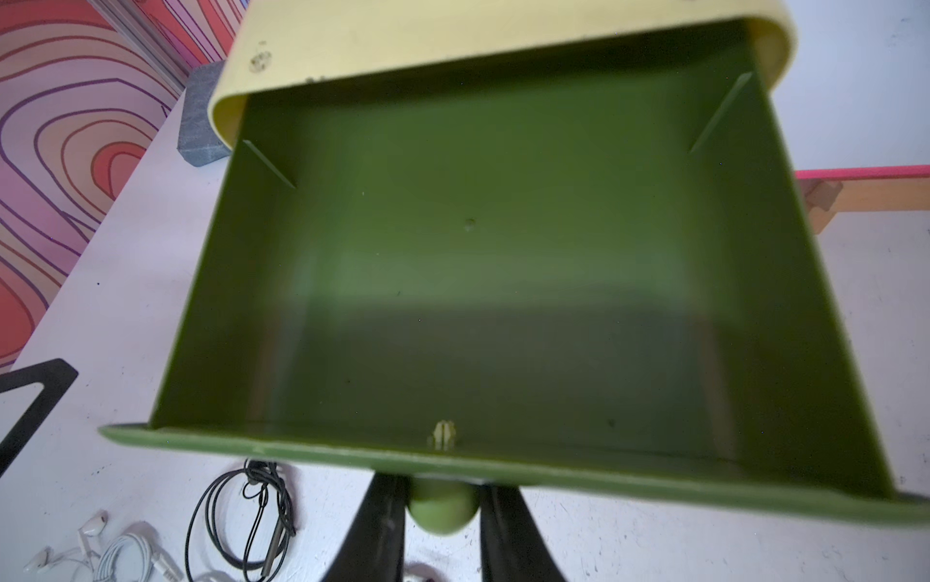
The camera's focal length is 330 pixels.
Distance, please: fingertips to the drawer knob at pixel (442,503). 1.2 cm
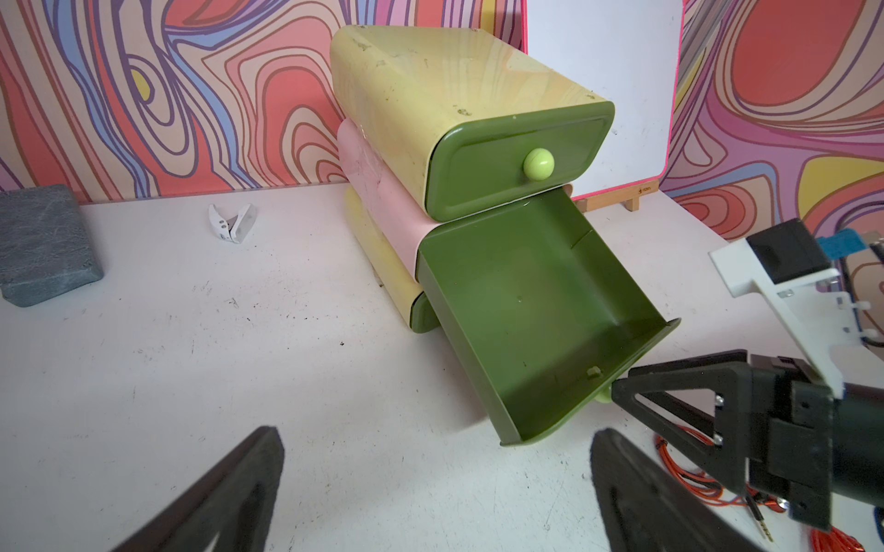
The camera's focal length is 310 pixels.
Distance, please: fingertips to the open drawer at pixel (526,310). 23.6 cm
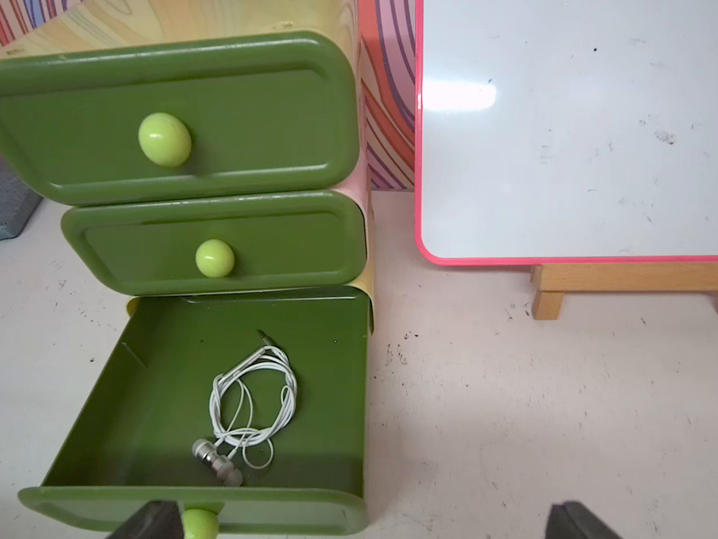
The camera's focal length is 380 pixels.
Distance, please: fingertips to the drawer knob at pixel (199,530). 17.4 cm
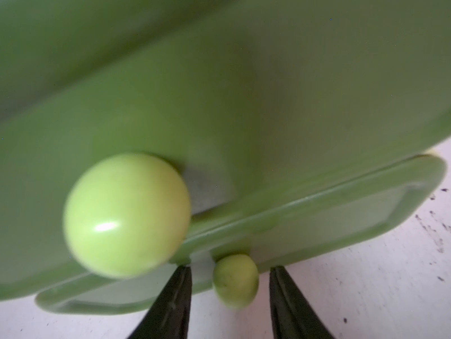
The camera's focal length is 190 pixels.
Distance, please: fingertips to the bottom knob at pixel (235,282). 0.6 cm
